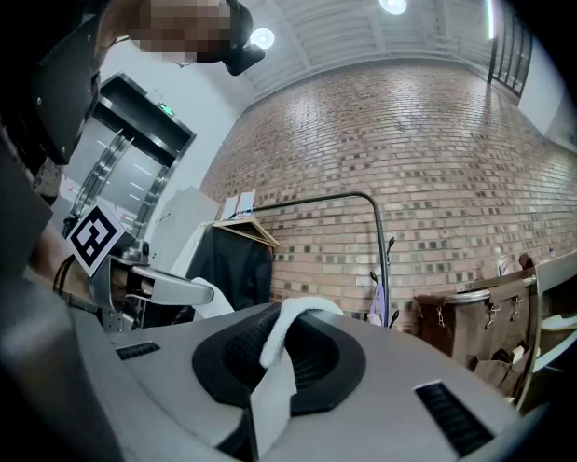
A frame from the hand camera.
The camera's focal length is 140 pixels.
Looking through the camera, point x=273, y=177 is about 1.28 m away.
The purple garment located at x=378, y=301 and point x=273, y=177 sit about 1.24 m from each other.
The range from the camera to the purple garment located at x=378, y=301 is 0.43 m.
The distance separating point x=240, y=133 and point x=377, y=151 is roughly 2.46 m.
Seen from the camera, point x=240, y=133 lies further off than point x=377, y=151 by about 1.39 m.
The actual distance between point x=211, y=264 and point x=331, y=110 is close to 1.95 m.
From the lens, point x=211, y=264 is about 0.67 m away.
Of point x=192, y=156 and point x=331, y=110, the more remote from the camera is point x=192, y=156.
